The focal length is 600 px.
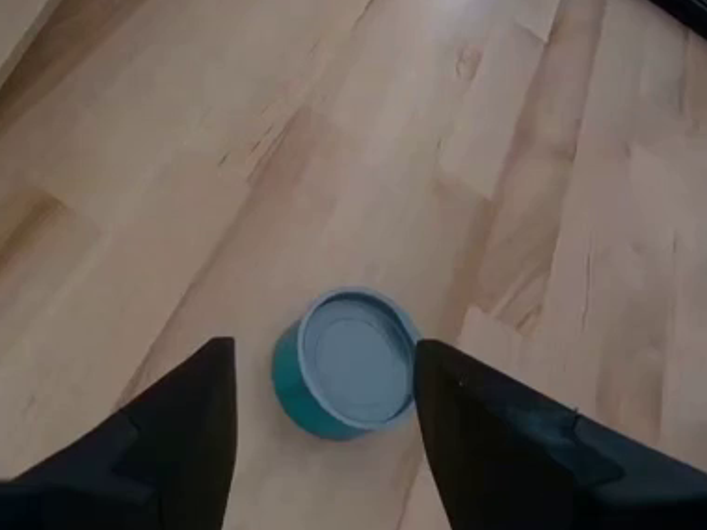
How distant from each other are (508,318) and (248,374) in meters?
0.166

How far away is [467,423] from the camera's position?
0.086 metres

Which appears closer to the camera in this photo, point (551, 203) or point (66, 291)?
point (66, 291)

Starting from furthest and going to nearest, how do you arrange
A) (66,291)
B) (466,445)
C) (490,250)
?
(490,250)
(66,291)
(466,445)

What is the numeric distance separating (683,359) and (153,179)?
0.353 meters

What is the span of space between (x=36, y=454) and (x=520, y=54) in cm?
43.8

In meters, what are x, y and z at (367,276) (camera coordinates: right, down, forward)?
(0.006, 0.006, 0.333)

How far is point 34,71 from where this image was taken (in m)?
0.291

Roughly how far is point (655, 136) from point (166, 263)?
1.390ft

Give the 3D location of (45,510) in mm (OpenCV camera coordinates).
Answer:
(-17, 14, 32)

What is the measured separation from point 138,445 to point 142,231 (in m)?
0.236

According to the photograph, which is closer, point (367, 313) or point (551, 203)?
point (367, 313)

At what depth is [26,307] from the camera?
244mm

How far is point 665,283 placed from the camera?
44.3 cm

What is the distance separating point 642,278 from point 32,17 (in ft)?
1.322

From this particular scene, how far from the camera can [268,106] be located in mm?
352

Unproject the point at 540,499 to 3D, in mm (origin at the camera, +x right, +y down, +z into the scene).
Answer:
(21, 26, 70)

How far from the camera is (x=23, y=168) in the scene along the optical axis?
26.8 centimetres

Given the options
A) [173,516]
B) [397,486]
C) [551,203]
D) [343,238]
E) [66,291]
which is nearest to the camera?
[173,516]

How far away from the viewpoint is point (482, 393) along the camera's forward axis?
0.085 metres

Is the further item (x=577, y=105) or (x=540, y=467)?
(x=577, y=105)

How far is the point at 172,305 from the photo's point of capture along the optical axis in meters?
0.275

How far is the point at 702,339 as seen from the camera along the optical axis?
435mm
